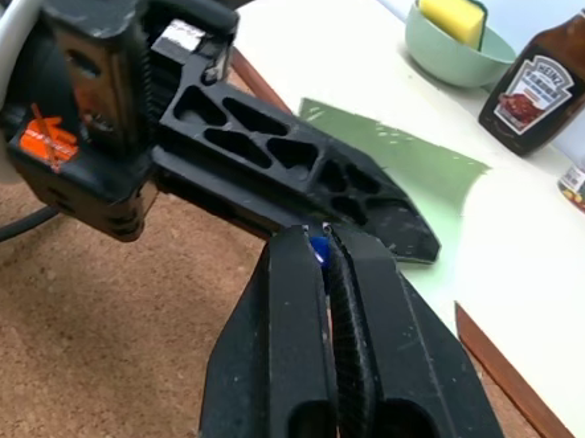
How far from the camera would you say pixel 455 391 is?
63 mm

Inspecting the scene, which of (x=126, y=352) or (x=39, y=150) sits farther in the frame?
(x=126, y=352)

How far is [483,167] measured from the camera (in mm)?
156

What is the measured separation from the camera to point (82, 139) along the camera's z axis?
0.378 feet

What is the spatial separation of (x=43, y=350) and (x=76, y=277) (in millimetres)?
38

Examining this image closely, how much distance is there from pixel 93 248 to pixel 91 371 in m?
0.064

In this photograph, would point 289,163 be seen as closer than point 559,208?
Yes

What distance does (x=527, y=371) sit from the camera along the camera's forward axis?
0.329m

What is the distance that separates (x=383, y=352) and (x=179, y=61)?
0.309 ft

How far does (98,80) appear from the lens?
91mm

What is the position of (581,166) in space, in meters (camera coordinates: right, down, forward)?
(0.316, -0.059, 0.578)

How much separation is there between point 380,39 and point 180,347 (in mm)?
580

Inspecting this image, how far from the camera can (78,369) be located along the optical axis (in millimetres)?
202

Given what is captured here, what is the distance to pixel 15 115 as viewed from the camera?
11.5cm

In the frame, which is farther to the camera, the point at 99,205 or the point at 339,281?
the point at 99,205

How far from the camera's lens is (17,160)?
0.114 m

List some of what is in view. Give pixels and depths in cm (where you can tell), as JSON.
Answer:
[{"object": "blue-headed pushpin", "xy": [318, 249]}, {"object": "note", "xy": [403, 162], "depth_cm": 15.4}]

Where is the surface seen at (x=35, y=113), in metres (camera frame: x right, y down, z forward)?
(-0.059, -0.024, 0.113)
